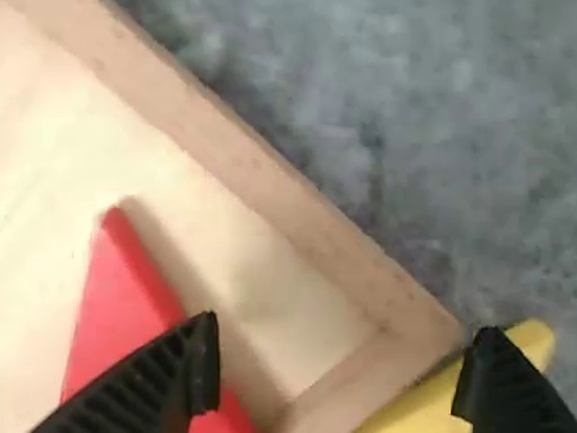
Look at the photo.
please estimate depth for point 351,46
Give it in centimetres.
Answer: Its depth is about 11.5 cm.
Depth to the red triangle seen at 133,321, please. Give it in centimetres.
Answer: Around 12.3 cm.
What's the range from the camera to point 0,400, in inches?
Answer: Roughly 5.3 in from the viewpoint.
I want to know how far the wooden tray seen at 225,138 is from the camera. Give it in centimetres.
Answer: Its depth is about 11.0 cm.
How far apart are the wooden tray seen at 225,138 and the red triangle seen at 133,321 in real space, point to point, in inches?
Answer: Roughly 1.6 in.
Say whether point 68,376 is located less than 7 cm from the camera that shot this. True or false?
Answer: False
